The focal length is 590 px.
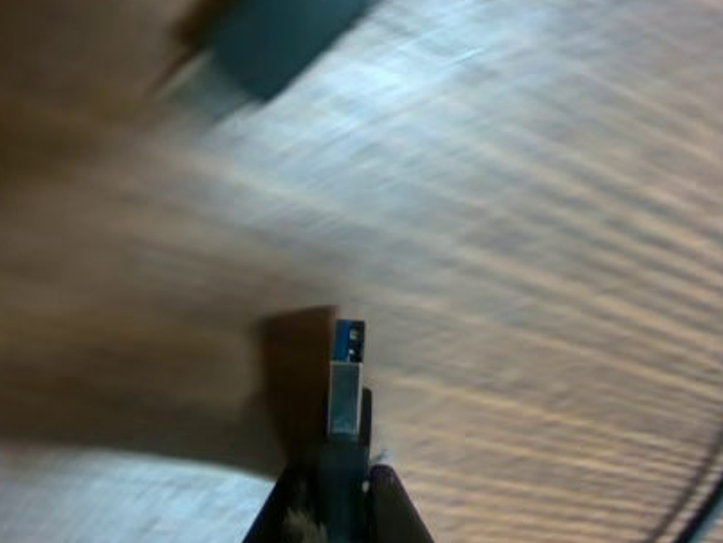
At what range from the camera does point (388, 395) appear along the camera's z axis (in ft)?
0.330

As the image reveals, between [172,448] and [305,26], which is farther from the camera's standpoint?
[172,448]

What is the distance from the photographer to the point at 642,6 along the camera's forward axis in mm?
88

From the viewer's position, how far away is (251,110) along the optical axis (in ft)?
0.256

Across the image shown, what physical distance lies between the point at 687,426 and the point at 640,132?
6.7 cm

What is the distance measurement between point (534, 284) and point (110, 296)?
0.067m

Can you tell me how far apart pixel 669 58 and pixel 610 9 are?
0.045 ft

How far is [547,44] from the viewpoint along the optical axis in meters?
0.086

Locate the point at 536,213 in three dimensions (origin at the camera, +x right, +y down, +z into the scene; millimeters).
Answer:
(28, -9, 96)

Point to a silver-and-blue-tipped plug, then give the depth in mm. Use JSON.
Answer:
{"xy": [343, 383], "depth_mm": 88}

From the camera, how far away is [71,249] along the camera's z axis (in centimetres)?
7.8

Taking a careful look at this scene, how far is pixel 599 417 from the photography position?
11.6cm

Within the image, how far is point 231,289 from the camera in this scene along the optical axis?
8.6 cm

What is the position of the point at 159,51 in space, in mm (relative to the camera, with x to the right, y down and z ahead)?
(-25, -27, 72)

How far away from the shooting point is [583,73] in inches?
3.51

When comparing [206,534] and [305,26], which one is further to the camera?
[206,534]

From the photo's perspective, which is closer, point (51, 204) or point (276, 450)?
point (51, 204)

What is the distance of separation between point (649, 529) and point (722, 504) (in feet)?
0.060
